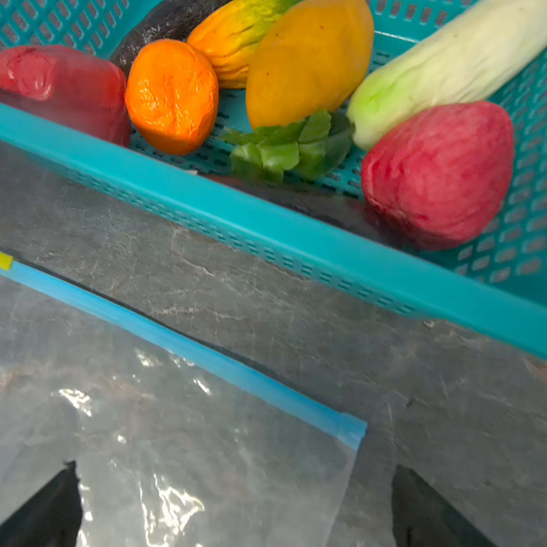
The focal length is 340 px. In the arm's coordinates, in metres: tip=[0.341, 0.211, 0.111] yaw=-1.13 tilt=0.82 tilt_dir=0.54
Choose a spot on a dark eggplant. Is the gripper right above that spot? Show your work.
Dark eggplant: at (170, 22)
Where the gripper would land: (250, 457)
Gap right in the image: about -0.048 m
Gap up in the image: about 0.268 m
Image right, in the arm's axes = (cos(yaw), sin(yaw)) = (cos(-1.13), sin(-1.13)) = (0.427, -0.904)
Image up, in the arm's axes = (-sin(yaw), cos(yaw)) = (0.904, 0.427)
Move = gap right * image right + gap up * image up = -0.048 * (0.427, -0.904) + 0.268 * (0.904, 0.427) = (0.222, 0.158) m
New position = tip + move = (0.341, 0.211) + (0.222, 0.158) = (0.563, 0.369) m
Length of the move = sqrt(0.222^2 + 0.158^2) = 0.272 m
Lined up (within 0.02 m)? 0.272 >= 0.02, so no
